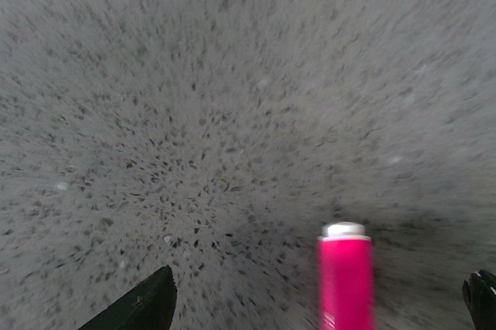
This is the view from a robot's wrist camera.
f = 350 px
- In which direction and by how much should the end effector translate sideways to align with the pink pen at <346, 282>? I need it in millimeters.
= 11 to the right
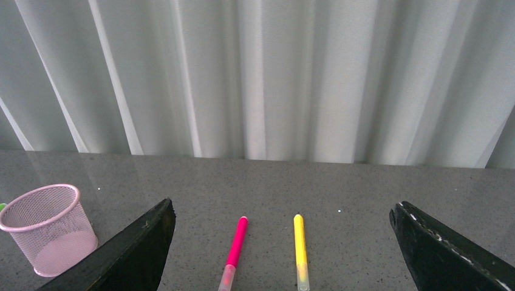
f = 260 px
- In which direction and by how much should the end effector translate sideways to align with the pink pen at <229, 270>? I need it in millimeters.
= 48 to the left
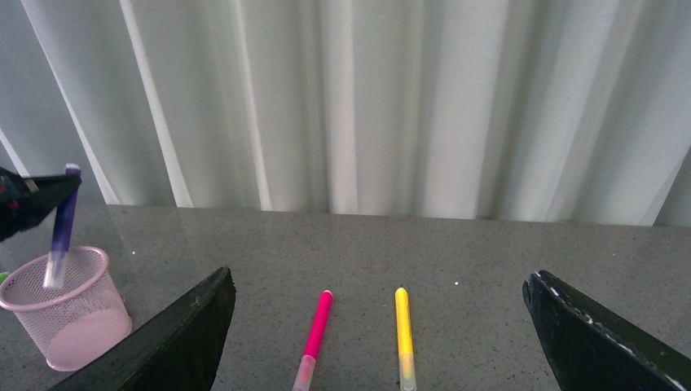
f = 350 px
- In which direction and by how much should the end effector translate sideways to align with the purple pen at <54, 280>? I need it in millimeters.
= 316 to the left
